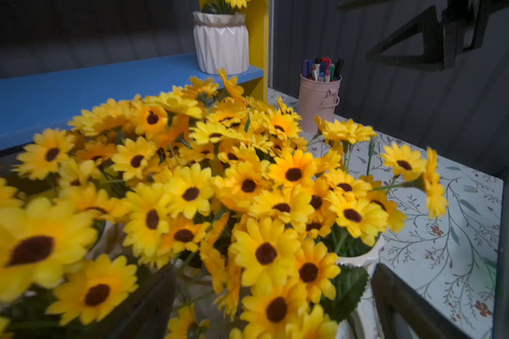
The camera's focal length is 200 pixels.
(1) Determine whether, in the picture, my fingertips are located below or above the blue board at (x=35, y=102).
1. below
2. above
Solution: 1
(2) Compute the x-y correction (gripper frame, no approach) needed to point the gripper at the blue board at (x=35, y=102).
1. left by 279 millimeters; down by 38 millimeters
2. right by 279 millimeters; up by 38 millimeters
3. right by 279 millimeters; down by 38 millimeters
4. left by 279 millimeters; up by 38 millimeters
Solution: 4
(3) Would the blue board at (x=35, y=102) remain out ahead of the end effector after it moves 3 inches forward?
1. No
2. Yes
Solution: 2
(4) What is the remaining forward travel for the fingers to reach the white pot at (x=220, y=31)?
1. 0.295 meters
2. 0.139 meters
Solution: 1
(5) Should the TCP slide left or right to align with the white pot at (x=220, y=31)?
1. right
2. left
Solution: 2
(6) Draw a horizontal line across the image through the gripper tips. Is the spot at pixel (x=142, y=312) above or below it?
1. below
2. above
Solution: 1
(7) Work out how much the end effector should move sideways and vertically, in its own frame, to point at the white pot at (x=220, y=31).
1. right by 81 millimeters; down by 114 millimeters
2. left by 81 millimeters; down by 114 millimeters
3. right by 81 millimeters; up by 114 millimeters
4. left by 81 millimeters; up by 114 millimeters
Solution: 4
